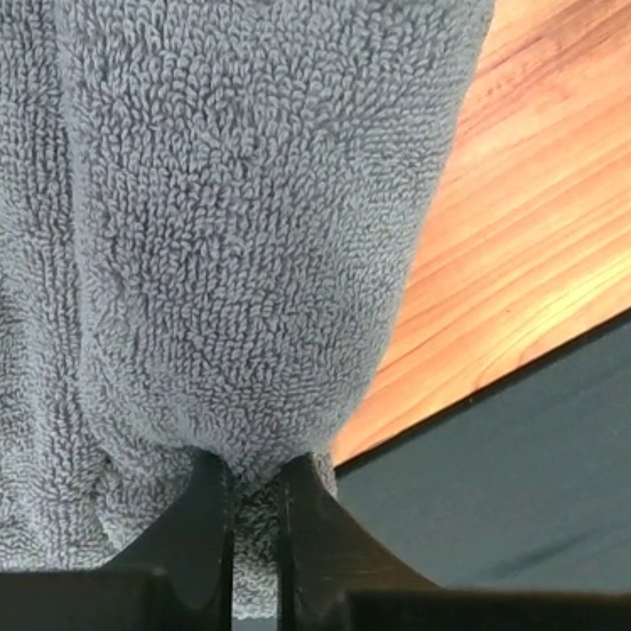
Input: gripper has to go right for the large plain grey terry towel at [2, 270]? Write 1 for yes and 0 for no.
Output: 0
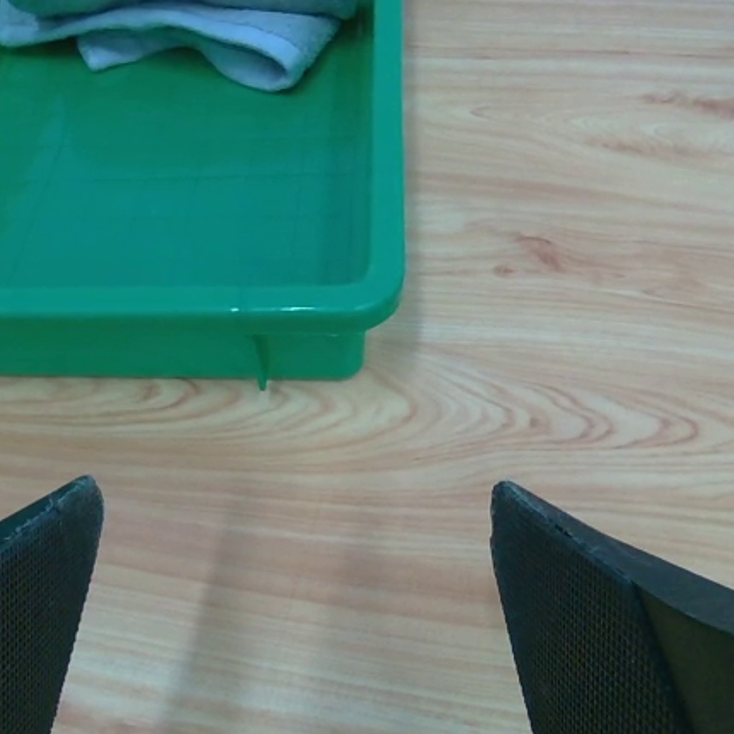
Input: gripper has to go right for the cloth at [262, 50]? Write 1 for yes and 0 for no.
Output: 0
